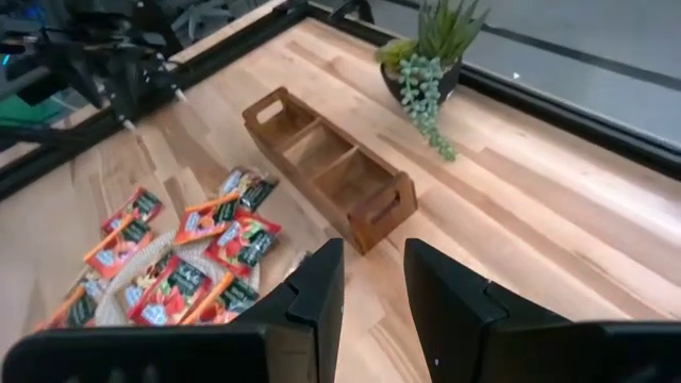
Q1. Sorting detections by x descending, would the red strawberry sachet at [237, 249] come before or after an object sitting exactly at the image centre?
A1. after

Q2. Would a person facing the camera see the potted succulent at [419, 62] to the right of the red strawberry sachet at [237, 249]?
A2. no

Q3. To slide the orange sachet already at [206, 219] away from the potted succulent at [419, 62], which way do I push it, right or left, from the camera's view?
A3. left

